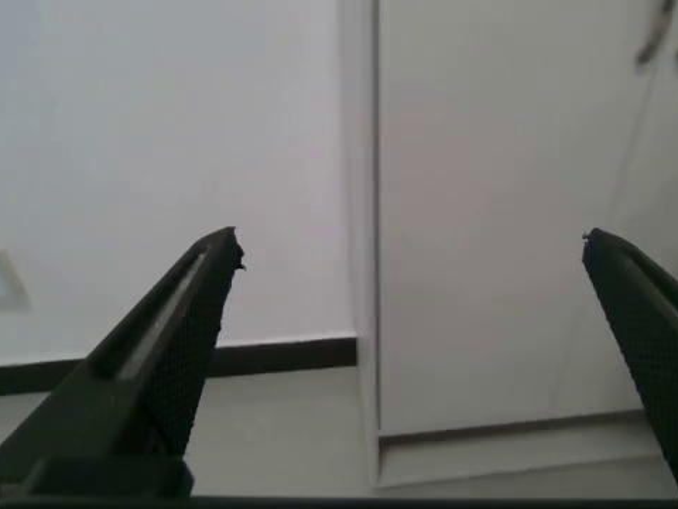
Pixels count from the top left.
proximity winner the point at column 490, row 120 vs the point at column 482, row 331: point at column 490, row 120
the point at column 595, row 467 distance from the point at column 490, row 120 (mm): 577
camera-to-point at column 472, row 368 distance (mm): 510
